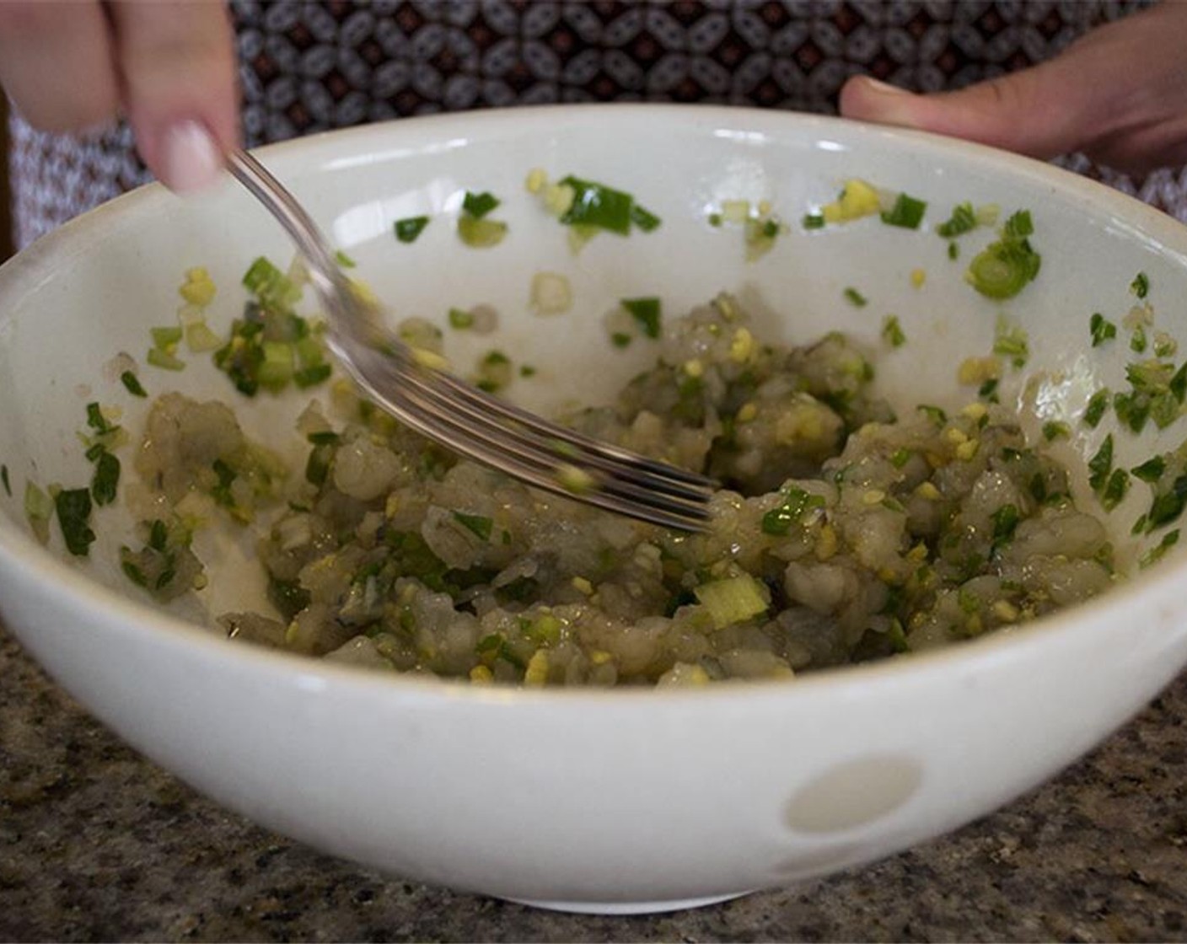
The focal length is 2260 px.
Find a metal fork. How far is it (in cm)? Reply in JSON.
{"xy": [470, 404], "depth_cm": 42.1}
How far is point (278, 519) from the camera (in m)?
0.443
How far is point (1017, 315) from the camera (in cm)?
45.0
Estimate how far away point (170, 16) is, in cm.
33.7
